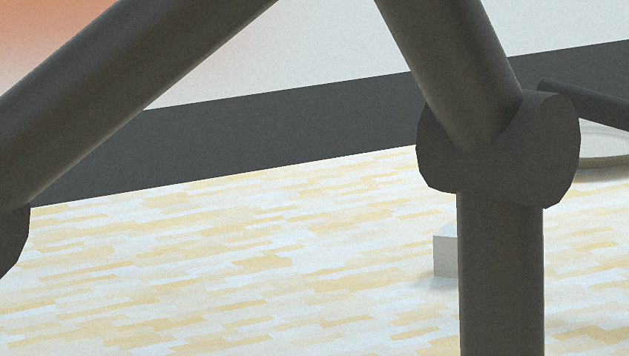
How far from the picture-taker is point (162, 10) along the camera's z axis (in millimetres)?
791

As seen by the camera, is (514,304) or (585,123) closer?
(514,304)

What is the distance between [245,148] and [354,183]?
3.736m

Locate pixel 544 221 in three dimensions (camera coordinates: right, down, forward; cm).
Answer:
(18.9, 3.6, 138.7)

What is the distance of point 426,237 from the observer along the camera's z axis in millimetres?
1361

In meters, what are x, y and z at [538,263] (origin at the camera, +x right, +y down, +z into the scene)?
(0.124, 0.048, 0.940)

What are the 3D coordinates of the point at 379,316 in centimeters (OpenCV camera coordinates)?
(4.6, 9.8, 119.5)

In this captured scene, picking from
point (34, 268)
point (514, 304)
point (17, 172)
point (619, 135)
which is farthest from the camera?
point (619, 135)

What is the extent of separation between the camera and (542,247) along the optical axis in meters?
0.944

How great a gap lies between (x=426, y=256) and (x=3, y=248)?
54.8 cm

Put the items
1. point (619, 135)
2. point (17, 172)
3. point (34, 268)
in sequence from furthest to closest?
point (619, 135)
point (34, 268)
point (17, 172)

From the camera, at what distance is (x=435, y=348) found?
44.57 inches

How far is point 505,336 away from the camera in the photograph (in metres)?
0.941

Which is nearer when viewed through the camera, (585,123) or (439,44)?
(439,44)

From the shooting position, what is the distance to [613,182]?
1.486 metres

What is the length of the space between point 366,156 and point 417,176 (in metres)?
0.089

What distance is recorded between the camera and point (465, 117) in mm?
889

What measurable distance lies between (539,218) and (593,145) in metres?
0.672

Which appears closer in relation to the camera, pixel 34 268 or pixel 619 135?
pixel 34 268

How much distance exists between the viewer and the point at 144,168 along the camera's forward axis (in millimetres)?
5079

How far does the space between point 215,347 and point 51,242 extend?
0.964 feet

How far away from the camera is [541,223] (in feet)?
3.076

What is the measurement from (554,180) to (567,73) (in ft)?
17.005
